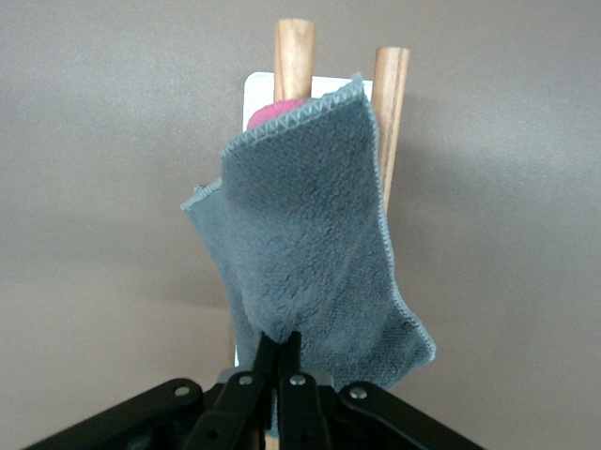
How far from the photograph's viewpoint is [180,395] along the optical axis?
10.7cm

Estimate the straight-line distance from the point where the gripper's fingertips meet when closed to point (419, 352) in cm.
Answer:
6.5

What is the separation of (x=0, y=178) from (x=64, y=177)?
0.047 metres

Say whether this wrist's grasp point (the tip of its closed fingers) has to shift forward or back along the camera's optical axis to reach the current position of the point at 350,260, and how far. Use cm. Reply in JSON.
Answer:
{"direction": "back", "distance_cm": 1.9}

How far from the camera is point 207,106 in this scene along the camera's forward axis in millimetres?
261

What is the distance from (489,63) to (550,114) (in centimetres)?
6.1

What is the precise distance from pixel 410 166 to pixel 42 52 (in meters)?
0.273

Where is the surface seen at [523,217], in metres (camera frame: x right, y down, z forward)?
(0.174, -0.009, 0.286)

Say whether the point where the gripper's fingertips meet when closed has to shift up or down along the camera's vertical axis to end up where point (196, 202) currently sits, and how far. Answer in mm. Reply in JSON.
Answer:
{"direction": "up", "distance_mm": 75}

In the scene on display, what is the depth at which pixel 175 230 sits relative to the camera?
0.283 m

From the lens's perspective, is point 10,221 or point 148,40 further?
point 10,221

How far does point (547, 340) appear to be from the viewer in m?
0.314

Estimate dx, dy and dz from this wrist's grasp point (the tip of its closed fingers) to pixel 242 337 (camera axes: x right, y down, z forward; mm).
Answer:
(-19, -10, 12)

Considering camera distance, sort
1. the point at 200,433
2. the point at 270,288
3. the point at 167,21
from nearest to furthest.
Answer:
the point at 200,433, the point at 270,288, the point at 167,21

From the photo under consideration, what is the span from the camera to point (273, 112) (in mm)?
134

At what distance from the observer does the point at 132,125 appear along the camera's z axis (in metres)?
0.262

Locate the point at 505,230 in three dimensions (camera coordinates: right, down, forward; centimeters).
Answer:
(16.1, 0.1, 28.8)

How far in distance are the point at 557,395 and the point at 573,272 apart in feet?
0.391

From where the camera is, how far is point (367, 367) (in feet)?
0.563

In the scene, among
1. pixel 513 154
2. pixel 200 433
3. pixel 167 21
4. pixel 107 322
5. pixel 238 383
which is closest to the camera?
pixel 200 433

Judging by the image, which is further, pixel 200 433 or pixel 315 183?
pixel 315 183

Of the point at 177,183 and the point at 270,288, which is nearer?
the point at 270,288

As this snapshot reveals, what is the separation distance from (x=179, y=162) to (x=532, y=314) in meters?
0.315

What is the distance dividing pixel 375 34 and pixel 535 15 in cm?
11.2

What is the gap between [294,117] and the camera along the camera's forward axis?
11.9 centimetres

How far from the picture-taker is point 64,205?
10.86 inches

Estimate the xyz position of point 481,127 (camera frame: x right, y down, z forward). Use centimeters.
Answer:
(13.2, -7.6, 26.8)
